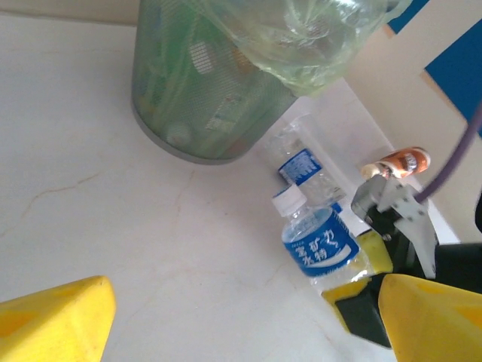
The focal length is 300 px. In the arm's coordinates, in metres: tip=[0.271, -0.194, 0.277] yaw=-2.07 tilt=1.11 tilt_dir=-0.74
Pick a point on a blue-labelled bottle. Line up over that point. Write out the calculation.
Blue-labelled bottle: pixel (320, 245)
Where the gripper would land: (131, 354)
Offset right in the picture ≈ 0.135 m
Offset up in the picture ≈ 0.085 m
Picture right, in the arm's axes = (cos(yaw), sin(yaw)) = (cos(-2.07), sin(-2.07)) = (-0.479, -0.878)
Picture up, in the arm's axes = (-sin(yaw), cos(yaw)) = (0.878, -0.479)
Move = offset right × picture right + offset up × picture up = 0.135 × (-0.479, -0.878) + 0.085 × (0.878, -0.479) = (0.010, -0.159) m
Target = tip + move = (0.271, -0.194) + (0.010, -0.159) = (0.281, -0.353) m
Distance to move = √(0.010² + (-0.159)²) = 0.159 m
Lined up already (within 0.02 m)? 0.159 ≥ 0.02, so no
